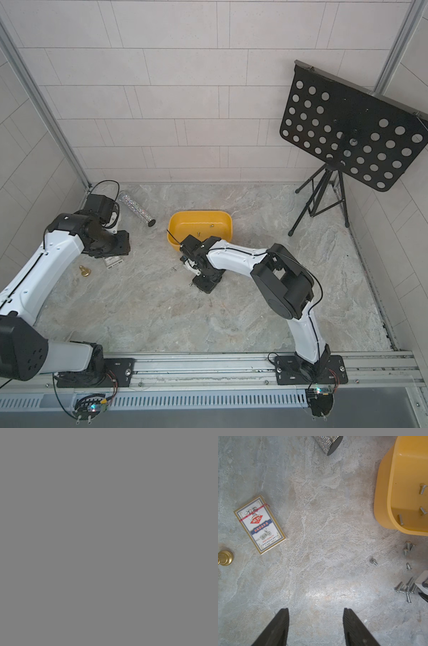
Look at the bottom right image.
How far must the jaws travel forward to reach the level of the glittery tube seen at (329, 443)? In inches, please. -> 7.2 inches from the fingertips.
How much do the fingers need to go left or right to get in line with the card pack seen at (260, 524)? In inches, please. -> It comes to 4.2 inches to the left.
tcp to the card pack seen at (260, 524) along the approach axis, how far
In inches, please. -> Estimated 5.7 inches.
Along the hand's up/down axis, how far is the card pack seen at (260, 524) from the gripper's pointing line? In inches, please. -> Nudge it 0.8 inches up.
